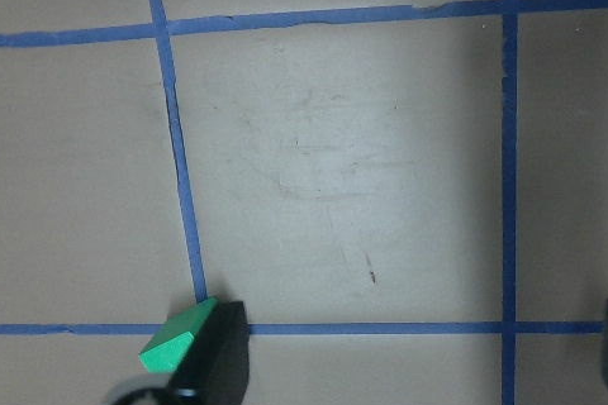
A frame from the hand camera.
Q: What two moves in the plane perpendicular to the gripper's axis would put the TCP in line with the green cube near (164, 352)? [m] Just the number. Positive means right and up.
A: -0.172, -0.146
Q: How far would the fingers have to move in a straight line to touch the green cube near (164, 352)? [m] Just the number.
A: 0.326
